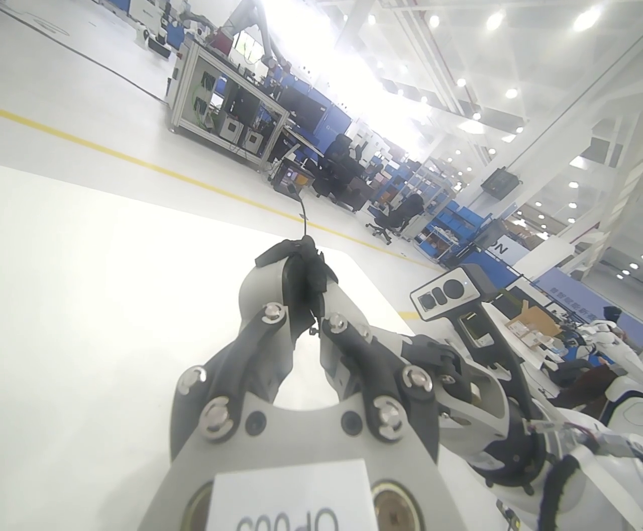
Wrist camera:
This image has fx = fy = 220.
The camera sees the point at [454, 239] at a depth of 6.15 metres.
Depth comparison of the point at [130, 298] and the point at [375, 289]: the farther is the point at [375, 289].
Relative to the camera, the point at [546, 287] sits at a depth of 5.70 metres.
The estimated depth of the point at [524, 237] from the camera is 6.28 metres.
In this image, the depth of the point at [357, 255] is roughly 3.15 metres.
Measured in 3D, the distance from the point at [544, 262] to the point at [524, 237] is 0.80 metres.
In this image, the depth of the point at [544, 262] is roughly 6.00 metres.
